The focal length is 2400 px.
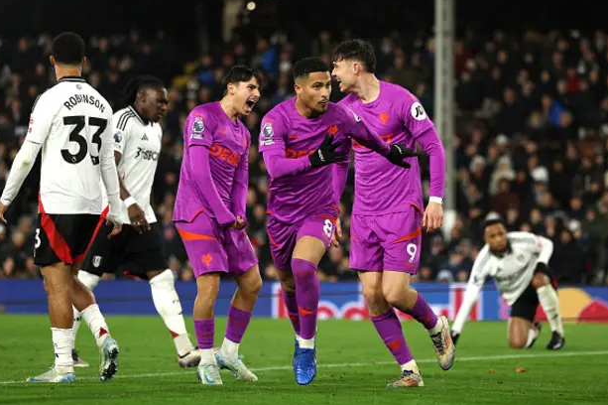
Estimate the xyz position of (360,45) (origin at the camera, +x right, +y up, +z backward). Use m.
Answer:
(0.44, 1.23, -18.78)

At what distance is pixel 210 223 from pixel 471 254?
78.5 feet

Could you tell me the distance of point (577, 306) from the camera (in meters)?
40.2

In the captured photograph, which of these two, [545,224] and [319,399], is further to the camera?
[545,224]

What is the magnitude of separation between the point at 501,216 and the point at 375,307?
2442cm

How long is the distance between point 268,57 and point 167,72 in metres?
3.37

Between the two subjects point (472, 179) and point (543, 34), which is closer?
point (472, 179)

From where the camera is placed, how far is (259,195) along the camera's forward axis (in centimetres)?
4606

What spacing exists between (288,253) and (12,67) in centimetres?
3826

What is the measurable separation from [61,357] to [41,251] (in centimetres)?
81

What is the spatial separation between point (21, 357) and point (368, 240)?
6.03 m

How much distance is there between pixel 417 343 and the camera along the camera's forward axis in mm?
29626

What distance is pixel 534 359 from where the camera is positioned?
998 inches

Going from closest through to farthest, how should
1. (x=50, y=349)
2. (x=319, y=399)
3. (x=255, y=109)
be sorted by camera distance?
(x=319, y=399) → (x=50, y=349) → (x=255, y=109)

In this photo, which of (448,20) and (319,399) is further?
(448,20)

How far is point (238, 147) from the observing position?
18844 mm

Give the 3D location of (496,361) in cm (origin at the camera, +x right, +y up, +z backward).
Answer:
(196, -162, -2447)

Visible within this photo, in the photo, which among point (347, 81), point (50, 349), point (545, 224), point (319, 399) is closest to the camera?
point (319, 399)

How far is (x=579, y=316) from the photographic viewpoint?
132ft

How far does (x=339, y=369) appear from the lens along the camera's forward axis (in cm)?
2197

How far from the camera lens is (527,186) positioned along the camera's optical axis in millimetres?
44028

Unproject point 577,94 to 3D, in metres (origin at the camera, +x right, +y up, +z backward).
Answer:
(5.37, 2.11, -47.09)

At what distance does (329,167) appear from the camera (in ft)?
61.7
